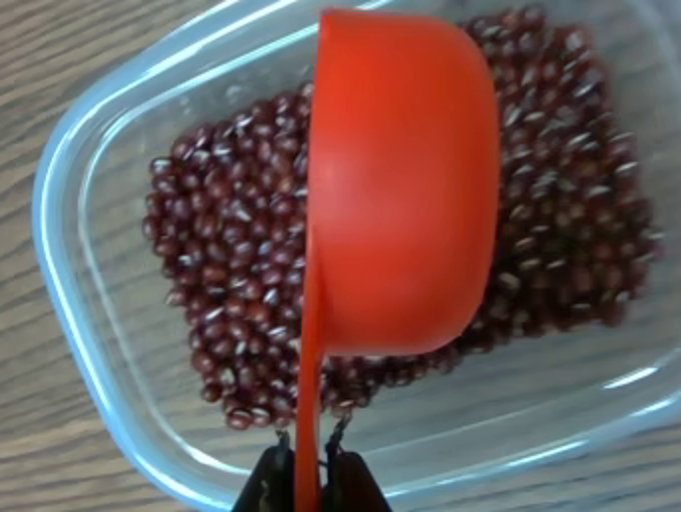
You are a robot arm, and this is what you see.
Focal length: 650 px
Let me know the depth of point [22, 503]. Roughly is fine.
That's 10 in.
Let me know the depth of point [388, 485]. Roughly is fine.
That's 9 in.
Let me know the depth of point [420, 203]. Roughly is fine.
That's 4 in.
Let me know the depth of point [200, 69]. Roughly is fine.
That's 6 in.
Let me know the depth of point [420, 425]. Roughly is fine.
That's 9 in.
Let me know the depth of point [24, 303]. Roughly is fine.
That's 10 in.
